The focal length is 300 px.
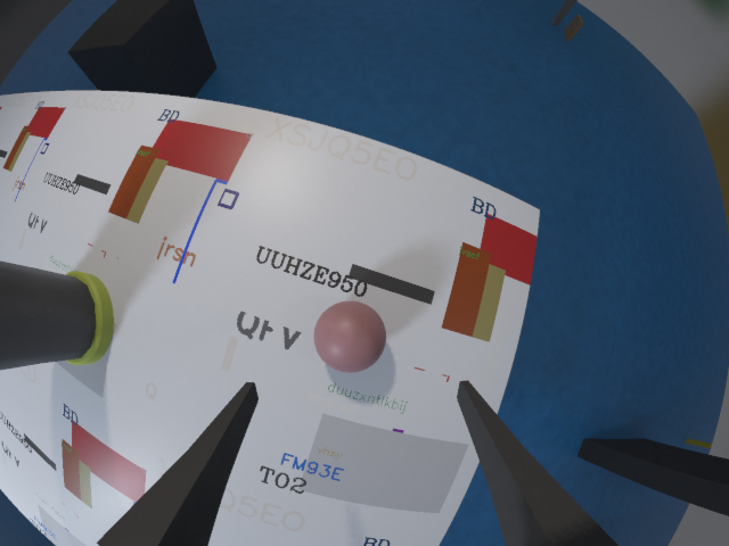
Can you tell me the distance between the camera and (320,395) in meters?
0.223

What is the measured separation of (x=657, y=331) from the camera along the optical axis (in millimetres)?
1308

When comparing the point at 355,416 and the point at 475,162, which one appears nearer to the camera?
the point at 355,416

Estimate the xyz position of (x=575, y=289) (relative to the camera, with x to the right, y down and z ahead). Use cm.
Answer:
(105.8, 8.3, 124.8)

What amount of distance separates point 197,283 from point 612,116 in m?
2.761

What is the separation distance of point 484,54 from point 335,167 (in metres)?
1.926

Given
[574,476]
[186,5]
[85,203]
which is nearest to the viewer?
[85,203]

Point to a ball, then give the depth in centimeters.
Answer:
(350, 337), 18.3 centimeters

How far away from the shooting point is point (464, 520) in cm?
101.1

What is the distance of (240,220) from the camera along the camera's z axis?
237 millimetres

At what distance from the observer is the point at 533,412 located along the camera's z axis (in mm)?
1128

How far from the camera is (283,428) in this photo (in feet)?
0.704

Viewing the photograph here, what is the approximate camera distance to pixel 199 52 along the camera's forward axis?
3.330ft

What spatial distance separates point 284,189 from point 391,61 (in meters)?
1.529

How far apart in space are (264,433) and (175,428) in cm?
8.4

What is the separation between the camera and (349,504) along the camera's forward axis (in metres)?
0.209

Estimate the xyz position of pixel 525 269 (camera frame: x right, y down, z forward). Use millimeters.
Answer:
(155, -4, 261)

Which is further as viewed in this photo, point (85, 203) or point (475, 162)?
point (475, 162)
